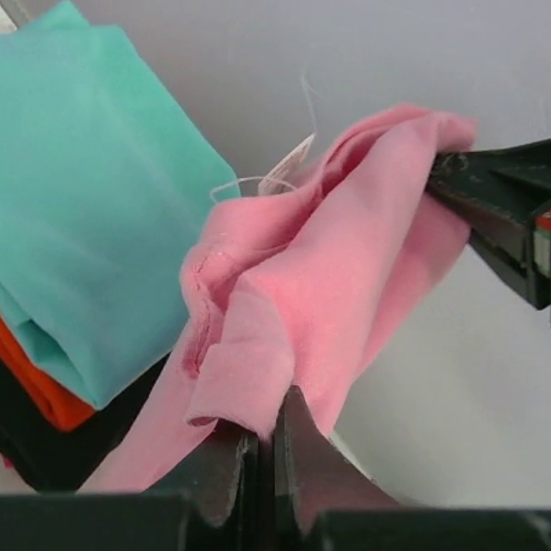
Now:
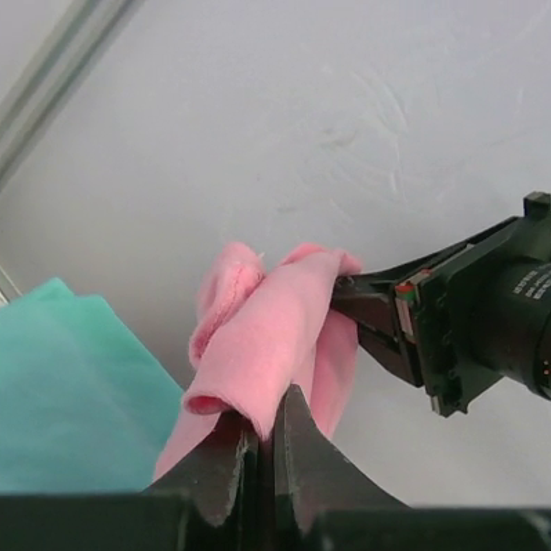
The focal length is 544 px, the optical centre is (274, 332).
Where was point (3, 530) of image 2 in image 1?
on the gripper
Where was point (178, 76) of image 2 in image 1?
out of view
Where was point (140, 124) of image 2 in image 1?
out of view
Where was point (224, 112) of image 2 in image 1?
out of view
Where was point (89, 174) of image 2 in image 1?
out of view
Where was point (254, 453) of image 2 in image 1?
on the gripper
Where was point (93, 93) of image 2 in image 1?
out of view
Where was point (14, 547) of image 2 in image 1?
on the gripper
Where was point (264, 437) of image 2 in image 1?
on the gripper
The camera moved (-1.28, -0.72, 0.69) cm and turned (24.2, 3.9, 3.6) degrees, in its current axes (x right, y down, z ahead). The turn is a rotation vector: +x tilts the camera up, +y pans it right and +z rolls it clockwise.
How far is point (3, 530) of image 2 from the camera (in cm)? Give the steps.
In image 1: it moves with the camera, so can't triangulate
Depth: about 3.3 cm
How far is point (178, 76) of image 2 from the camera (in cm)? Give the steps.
In image 1: out of view, so can't triangulate
Depth: about 43.5 cm
